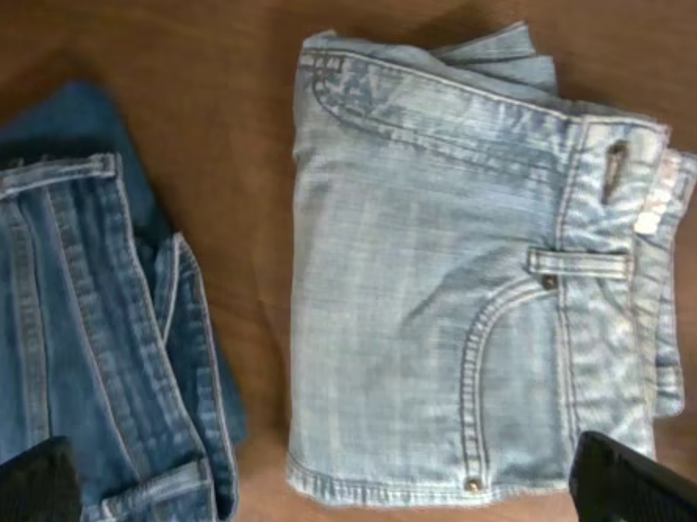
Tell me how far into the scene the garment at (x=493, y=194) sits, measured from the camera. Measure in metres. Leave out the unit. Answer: 0.259
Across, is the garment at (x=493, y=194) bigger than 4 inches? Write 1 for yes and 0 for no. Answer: 1
